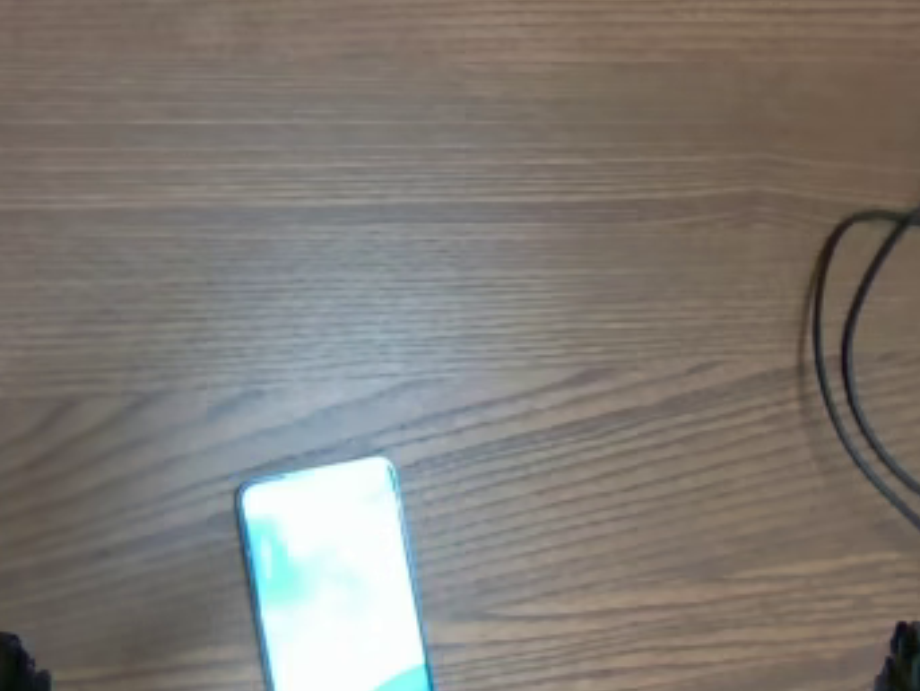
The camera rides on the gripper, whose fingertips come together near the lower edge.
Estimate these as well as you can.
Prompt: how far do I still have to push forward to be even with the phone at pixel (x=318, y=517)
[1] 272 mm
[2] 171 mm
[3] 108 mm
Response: [1]

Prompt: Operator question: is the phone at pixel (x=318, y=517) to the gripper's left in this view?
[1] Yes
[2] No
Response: [1]

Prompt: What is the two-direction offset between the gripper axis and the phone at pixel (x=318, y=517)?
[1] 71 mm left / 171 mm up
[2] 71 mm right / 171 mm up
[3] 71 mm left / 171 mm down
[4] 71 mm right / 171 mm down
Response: [3]

